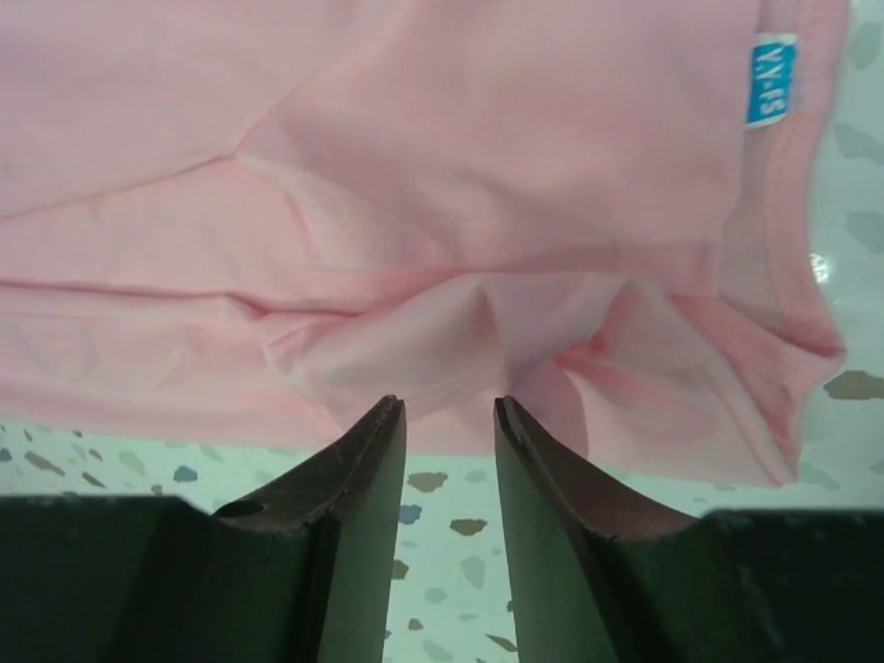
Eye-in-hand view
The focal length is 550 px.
Query: Suppose something hits the bunched pink hem on the side next to the blue size tag at pixel (775, 79). Does the bunched pink hem move left or right in the image?
Result: Left.
Query: From the camera's view, which side of the blue size tag at pixel (775, 79) should I push, left or right, to slide it toward the bunched pink hem?
Result: Right.
